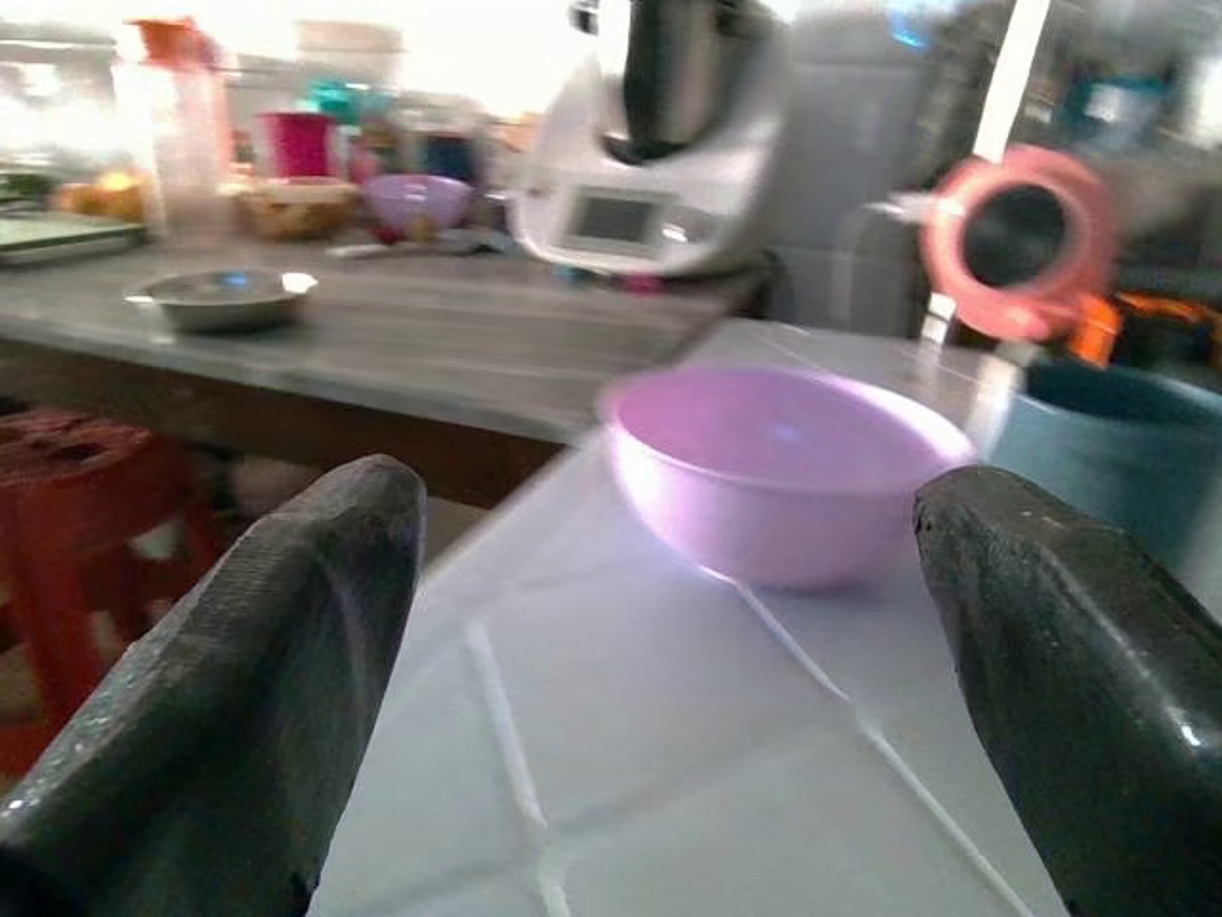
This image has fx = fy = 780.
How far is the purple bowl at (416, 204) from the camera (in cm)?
104.0
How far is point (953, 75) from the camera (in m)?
0.822
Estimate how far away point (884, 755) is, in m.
0.227
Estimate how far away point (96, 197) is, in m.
1.026
